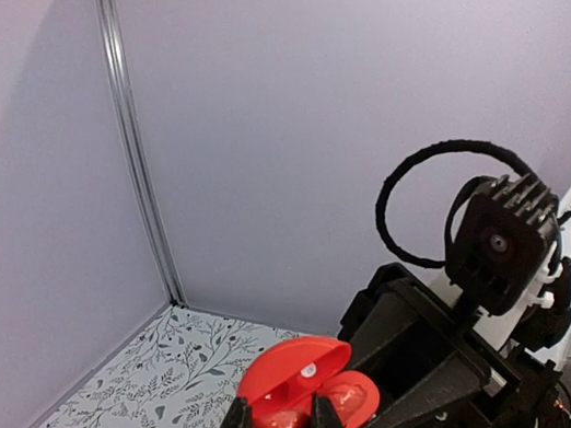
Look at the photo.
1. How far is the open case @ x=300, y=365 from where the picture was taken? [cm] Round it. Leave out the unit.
12
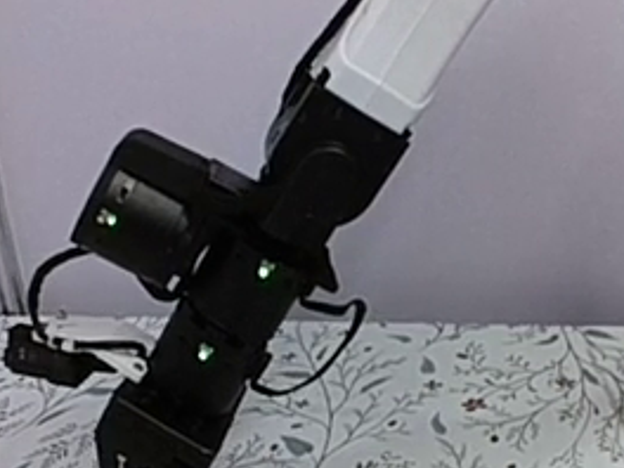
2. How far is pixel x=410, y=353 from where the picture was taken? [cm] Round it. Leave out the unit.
68
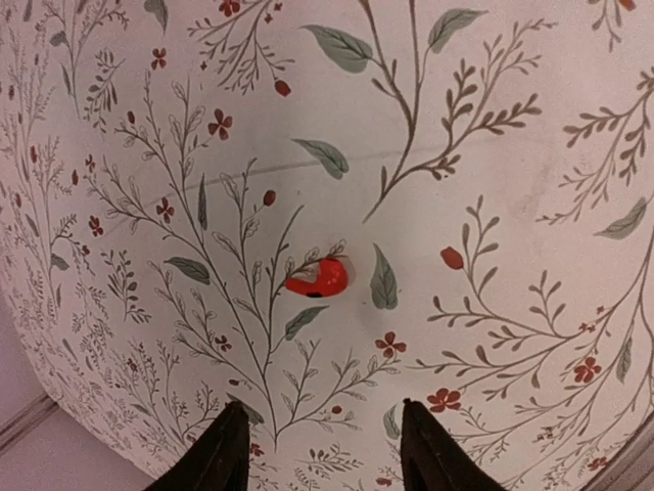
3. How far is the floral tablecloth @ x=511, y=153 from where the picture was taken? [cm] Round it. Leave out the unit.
12
